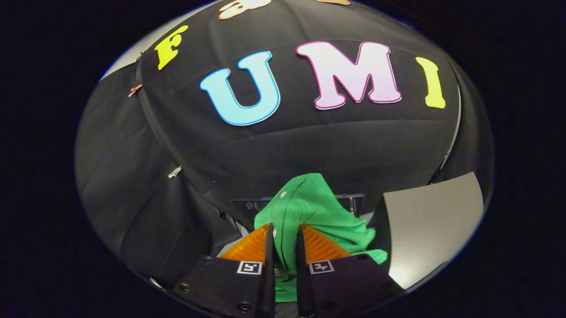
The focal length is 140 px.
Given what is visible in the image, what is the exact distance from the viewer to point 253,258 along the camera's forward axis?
73 mm

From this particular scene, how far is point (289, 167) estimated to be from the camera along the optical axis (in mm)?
691

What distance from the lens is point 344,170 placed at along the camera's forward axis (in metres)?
0.66

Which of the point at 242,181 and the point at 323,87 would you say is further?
the point at 242,181

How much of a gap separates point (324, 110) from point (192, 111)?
1.915 feet

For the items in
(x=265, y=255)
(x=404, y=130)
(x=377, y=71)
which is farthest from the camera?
(x=404, y=130)

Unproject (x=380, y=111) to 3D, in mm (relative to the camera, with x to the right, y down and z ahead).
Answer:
(363, -237, 435)

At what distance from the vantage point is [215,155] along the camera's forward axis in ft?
2.29

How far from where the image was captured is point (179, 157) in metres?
0.74

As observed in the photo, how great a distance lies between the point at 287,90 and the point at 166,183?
89.4cm

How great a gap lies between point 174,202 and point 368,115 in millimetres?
1174

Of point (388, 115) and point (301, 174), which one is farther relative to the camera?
point (301, 174)

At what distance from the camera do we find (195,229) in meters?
0.83

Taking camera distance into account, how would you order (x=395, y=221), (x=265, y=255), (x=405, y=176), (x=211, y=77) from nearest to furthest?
(x=265, y=255)
(x=395, y=221)
(x=211, y=77)
(x=405, y=176)

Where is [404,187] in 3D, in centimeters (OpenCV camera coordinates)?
(74.0, 15.8, 67.9)

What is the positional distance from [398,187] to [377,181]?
0.649 ft

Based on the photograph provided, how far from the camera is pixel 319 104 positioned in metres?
0.47

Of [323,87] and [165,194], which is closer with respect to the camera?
[323,87]

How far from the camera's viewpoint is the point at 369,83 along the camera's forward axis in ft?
1.21

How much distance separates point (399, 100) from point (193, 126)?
934 mm

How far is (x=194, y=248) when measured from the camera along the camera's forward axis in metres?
0.75

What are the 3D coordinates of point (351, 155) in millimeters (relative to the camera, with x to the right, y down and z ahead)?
(286, -48, 597)

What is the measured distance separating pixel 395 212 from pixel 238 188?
2.777ft
